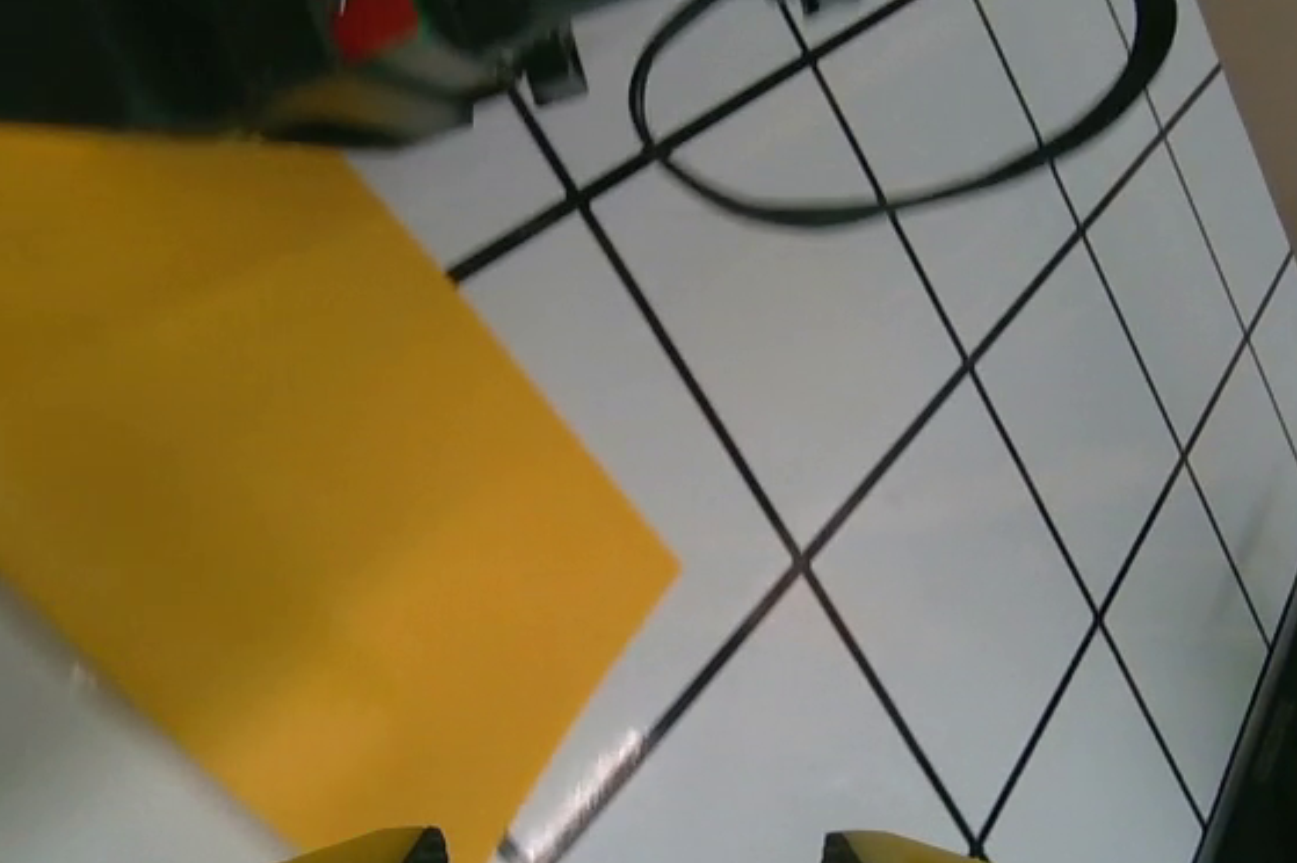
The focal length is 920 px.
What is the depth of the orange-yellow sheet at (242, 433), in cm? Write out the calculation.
Real size ≈ 9.0 cm
Edge pixels: (56, 625), (419, 253)
Apparent size = √((419 − 56)² + (625 − 253)²) = 520 px
Depth = focal length × real size ÷ apparent size = 920 × 9.0 ÷ 520 = 15.9 cm
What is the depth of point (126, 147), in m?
0.147
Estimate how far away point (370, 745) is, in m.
0.159
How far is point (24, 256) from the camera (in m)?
0.137
